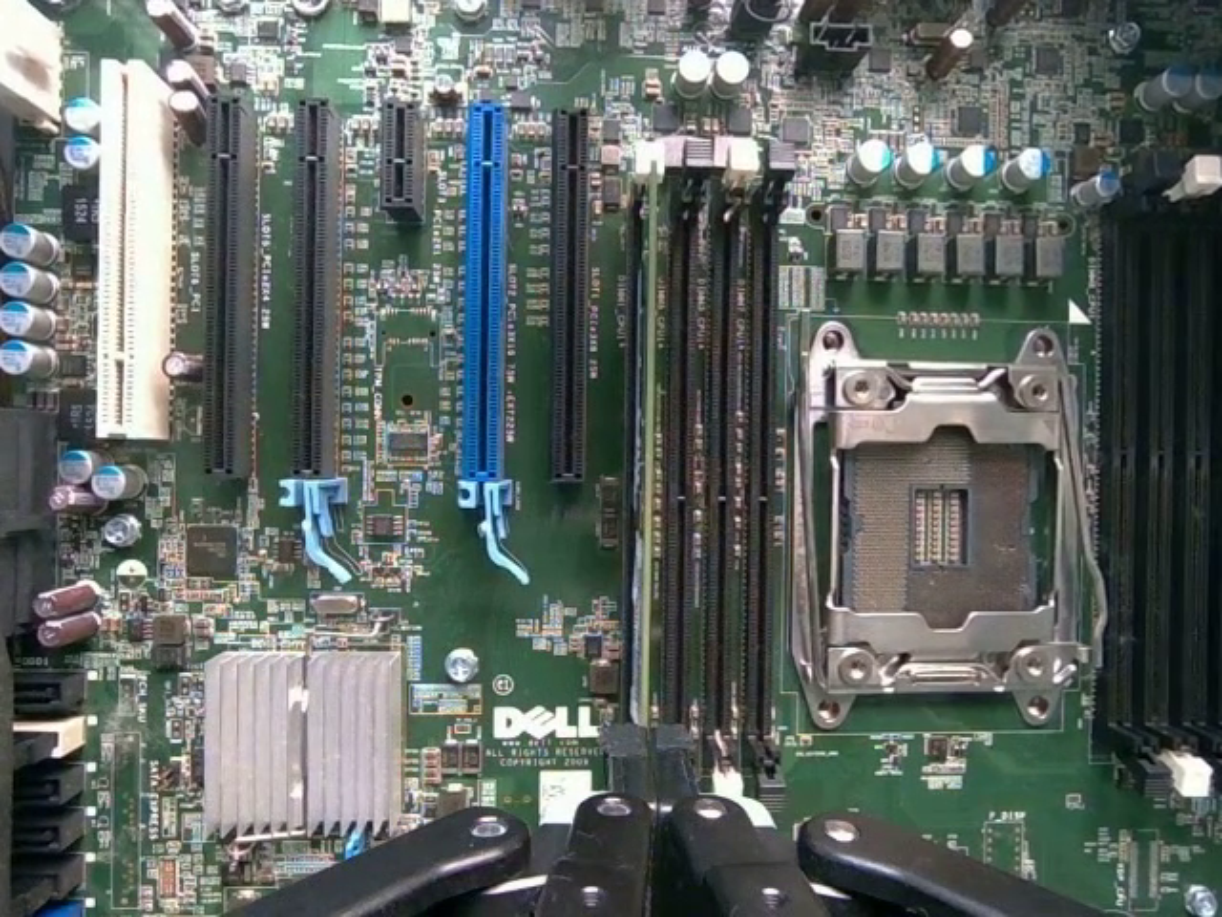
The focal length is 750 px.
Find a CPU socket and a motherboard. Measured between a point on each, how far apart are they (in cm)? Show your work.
CPU socket: at (940, 507), depth ≈ 19.5 cm
Motherboard: at (510, 381), depth ≈ 19.1 cm
Offset in the image plane ≈ 11.6 cm
Depth offset = 19.5 - 19.1 = 0.4 cm
Straight-line distance = sqrt(offset in the image plane^2 + depth offset^2) = sqrt(11.6^2 + 0.4^2) = 11.6 cm
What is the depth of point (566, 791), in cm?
19.2
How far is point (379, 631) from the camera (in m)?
0.187
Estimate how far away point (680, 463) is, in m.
0.191
